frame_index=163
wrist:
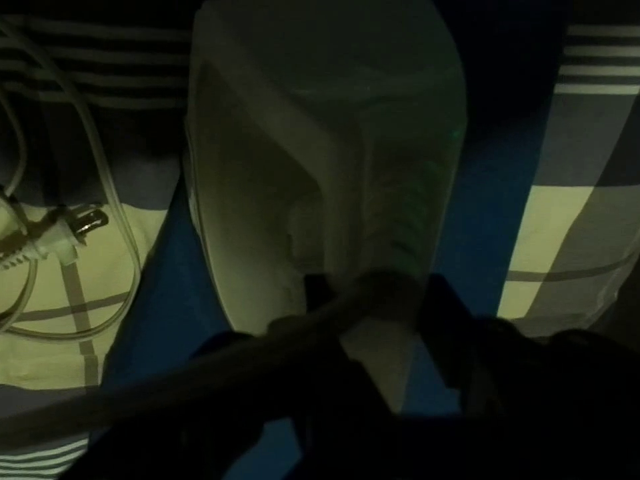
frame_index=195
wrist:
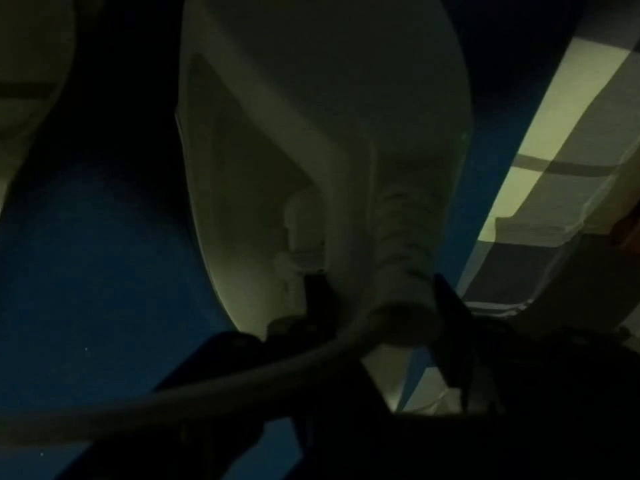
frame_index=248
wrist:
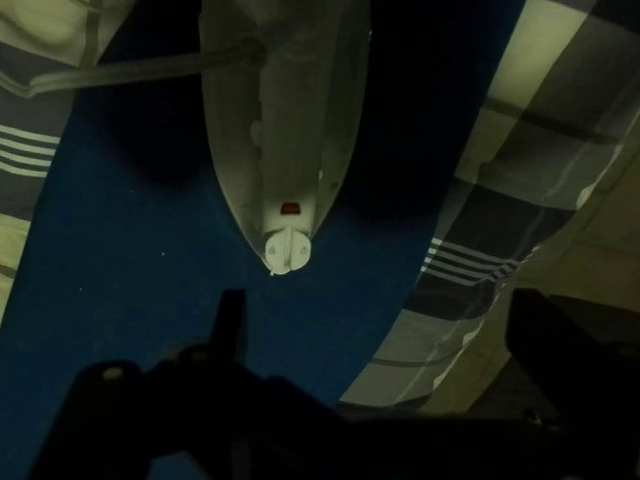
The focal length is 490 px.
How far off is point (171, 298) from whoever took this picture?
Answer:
18.2 inches.
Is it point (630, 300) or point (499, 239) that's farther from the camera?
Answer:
Point (630, 300).
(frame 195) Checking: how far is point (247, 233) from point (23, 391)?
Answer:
8.1 inches.
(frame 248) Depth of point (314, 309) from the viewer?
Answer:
19.1 inches.
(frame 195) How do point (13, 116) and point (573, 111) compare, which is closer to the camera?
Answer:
Point (13, 116).
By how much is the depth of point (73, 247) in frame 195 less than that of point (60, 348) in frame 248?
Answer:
8.8 inches.
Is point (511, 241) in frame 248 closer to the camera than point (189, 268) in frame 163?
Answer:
No.
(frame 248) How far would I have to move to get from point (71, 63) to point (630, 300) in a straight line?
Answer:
63.7 inches.
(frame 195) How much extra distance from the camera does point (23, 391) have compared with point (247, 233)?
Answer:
3.0 inches.
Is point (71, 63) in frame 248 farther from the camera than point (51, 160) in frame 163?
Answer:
Yes.
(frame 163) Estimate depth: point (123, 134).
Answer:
9.4 inches.
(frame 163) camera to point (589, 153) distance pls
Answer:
12.5 inches.
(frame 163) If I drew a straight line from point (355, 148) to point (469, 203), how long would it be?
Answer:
7.4 inches.
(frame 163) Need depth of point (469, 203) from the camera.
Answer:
12.3 inches.
